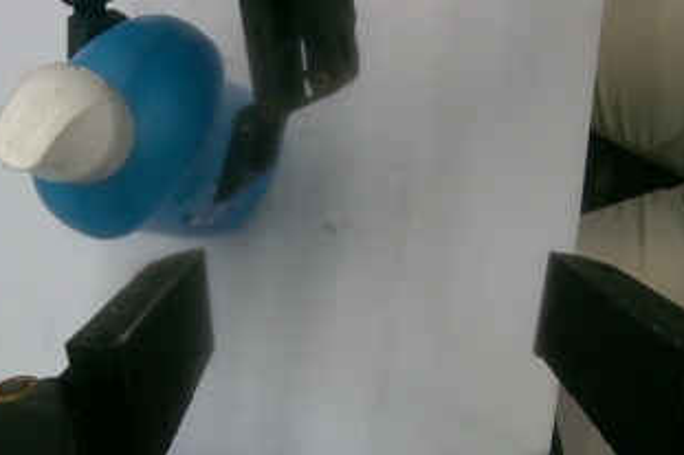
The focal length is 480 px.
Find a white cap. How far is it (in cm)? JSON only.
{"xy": [64, 130], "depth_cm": 12.3}
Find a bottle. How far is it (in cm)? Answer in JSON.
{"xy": [115, 121], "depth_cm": 13.5}
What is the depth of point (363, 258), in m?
0.319
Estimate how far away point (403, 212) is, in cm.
31.5
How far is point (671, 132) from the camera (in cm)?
44.7
